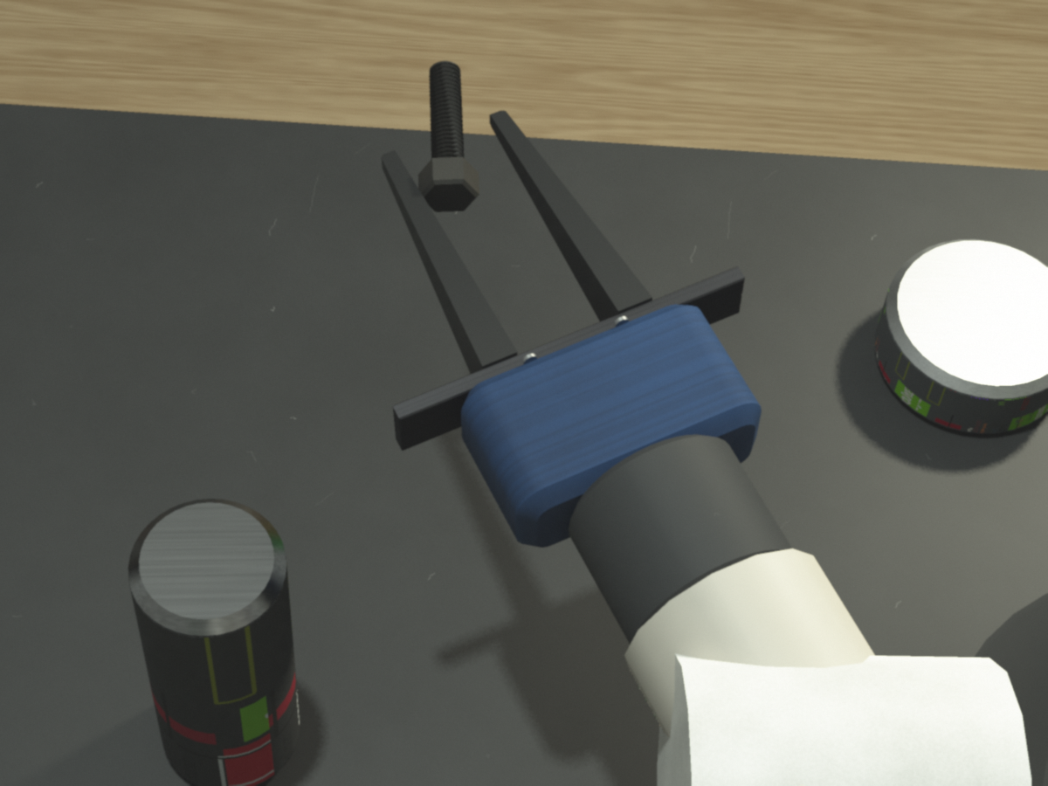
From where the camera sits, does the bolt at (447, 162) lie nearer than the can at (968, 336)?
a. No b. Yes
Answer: b.
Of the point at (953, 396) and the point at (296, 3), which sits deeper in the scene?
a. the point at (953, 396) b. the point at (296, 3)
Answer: b.
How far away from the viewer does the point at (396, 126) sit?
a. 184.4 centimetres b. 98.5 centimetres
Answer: a.
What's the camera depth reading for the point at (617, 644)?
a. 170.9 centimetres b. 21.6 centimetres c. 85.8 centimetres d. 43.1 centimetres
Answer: c.
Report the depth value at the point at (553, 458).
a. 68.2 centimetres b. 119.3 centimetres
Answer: a.
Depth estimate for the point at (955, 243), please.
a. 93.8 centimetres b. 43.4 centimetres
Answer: a.
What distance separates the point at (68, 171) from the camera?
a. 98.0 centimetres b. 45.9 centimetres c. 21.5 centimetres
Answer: a.
